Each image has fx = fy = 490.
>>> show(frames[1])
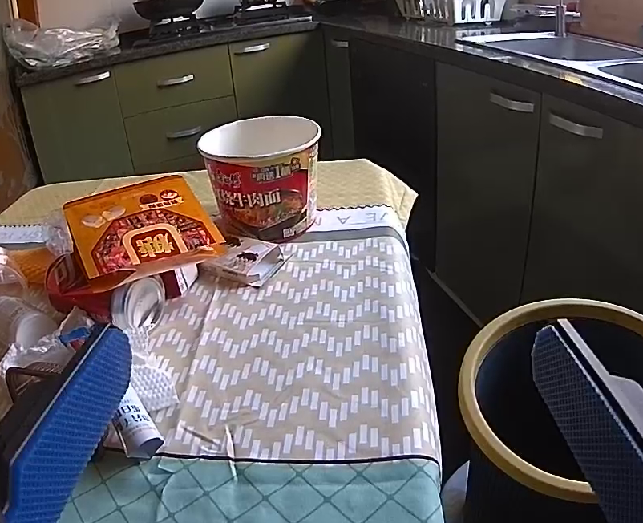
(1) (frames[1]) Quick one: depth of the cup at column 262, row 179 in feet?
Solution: About 1.6 feet.
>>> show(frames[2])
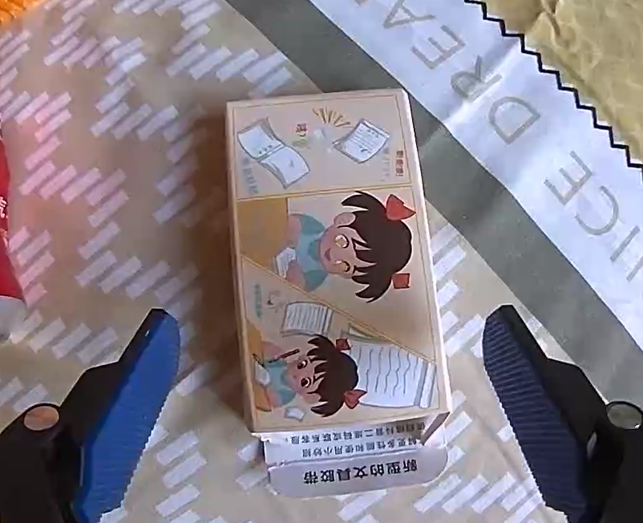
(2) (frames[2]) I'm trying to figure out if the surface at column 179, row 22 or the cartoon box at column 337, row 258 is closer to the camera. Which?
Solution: The cartoon box at column 337, row 258.
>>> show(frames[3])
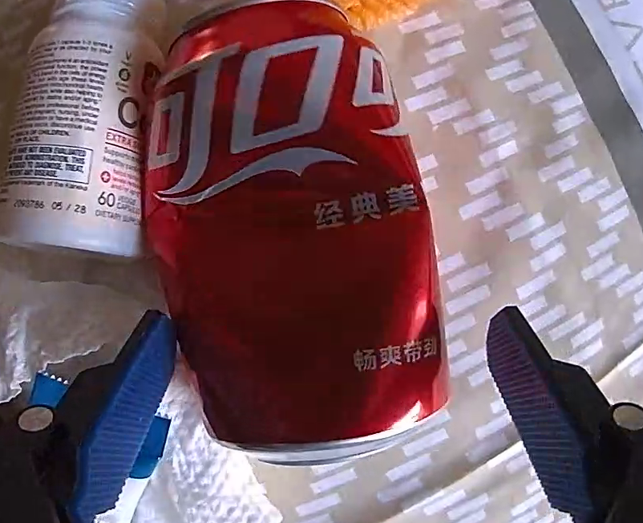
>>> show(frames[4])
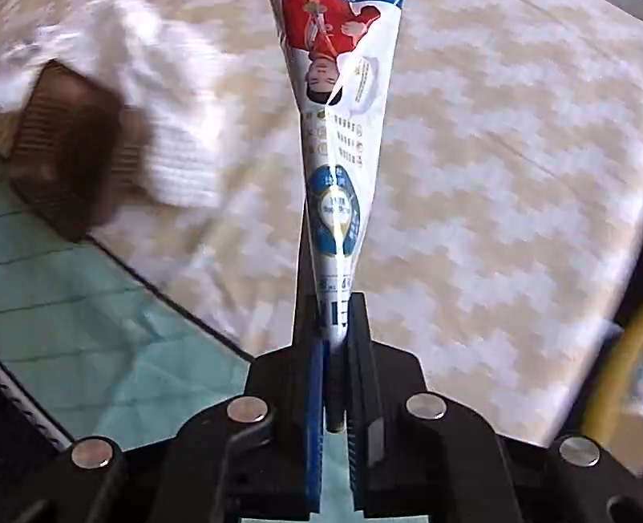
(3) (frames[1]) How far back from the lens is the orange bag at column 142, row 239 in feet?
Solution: About 1.3 feet.
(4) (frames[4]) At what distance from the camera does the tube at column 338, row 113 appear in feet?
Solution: About 0.3 feet.
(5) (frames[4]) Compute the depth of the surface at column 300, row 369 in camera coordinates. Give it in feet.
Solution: About 0.3 feet.
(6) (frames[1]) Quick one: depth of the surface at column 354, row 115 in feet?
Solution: About 5.9 feet.
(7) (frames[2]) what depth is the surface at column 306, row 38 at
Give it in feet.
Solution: About 0.5 feet.
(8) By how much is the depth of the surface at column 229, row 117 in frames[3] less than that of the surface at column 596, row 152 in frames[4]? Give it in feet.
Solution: 0.3 feet.
